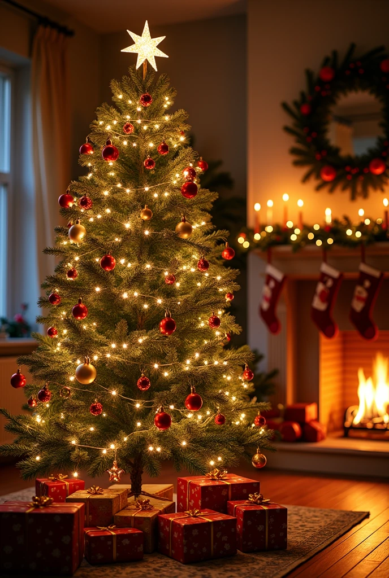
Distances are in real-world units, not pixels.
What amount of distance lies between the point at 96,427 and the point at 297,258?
90.9 inches

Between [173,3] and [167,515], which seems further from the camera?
[173,3]

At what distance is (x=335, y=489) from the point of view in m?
4.08

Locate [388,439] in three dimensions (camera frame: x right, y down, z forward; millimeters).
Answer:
(1323, 1030, 4953)

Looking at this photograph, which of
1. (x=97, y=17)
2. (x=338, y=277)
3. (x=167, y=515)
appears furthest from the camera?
(x=97, y=17)

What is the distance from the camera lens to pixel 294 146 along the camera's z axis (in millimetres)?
5066

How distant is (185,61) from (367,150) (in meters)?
1.88

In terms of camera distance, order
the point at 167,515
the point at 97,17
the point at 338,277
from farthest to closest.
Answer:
the point at 97,17 > the point at 338,277 > the point at 167,515

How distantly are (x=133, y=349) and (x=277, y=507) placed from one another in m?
0.85

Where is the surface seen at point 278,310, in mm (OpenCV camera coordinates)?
(578, 150, 5008)

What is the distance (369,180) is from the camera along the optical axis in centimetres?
479

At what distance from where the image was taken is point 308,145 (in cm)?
496

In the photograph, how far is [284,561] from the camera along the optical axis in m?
2.74

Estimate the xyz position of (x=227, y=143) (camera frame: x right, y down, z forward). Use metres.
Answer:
(0.26, -1.15, 5.73)

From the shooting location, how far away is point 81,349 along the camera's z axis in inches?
115

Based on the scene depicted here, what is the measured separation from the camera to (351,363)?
532 cm

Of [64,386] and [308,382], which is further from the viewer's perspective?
[308,382]

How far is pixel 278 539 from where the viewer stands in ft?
9.54

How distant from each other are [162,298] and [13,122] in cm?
303

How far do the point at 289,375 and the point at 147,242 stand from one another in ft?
7.24

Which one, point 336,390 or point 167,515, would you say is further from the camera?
point 336,390

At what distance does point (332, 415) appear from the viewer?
518cm

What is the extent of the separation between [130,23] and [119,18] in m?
0.12
